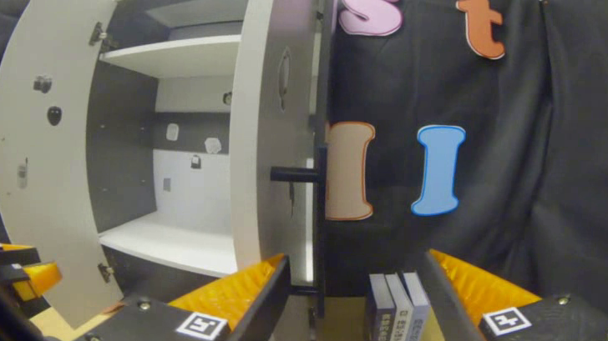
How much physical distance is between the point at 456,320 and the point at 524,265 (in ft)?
3.286

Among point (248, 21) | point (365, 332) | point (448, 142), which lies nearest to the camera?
point (248, 21)

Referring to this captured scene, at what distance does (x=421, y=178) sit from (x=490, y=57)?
491 millimetres

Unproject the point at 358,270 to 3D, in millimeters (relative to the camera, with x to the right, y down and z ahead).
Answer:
(163, 372, 810)

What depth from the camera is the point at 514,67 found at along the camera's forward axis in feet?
1.968

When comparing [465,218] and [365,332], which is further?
[465,218]

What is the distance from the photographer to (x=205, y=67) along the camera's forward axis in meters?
0.563

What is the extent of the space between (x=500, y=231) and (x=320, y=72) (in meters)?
0.831

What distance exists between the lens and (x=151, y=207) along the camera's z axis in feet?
2.357

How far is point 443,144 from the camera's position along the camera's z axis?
69.4cm

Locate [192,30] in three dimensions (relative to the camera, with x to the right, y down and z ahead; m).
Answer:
(-0.350, -0.445, 0.646)

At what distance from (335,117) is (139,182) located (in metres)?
0.590

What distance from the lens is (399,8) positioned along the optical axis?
0.643 metres

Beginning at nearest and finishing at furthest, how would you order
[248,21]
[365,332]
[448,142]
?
[248,21] < [365,332] < [448,142]

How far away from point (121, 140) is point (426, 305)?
81.2cm

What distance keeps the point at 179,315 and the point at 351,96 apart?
705 millimetres

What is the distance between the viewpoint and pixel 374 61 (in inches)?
26.55

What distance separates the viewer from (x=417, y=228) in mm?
762

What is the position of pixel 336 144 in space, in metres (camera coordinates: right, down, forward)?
(0.090, -0.080, 0.731)

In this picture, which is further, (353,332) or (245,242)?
(353,332)

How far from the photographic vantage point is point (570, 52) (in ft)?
1.511

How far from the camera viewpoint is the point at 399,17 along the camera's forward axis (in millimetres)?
644
